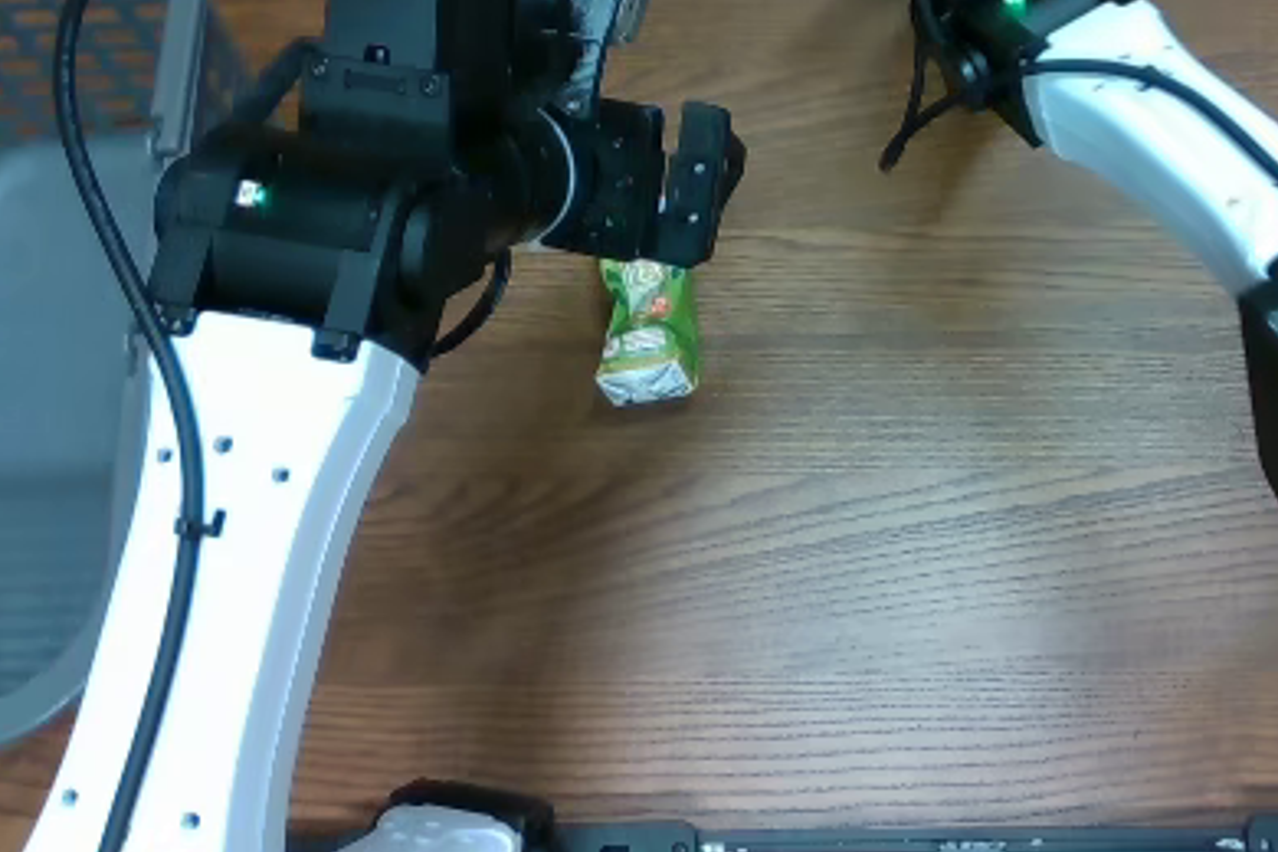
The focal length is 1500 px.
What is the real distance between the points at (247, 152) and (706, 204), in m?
0.208
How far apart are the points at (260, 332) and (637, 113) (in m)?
0.204
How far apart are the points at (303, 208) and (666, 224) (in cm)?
20.3
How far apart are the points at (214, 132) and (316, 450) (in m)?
0.104
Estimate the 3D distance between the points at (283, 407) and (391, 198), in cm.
6.6
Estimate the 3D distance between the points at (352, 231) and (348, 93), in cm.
7.4
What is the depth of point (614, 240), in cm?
60.4
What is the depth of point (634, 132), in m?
0.593
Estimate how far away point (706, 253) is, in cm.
61.4
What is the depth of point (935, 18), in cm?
71.0
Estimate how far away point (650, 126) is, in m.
0.590
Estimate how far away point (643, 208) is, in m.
0.597
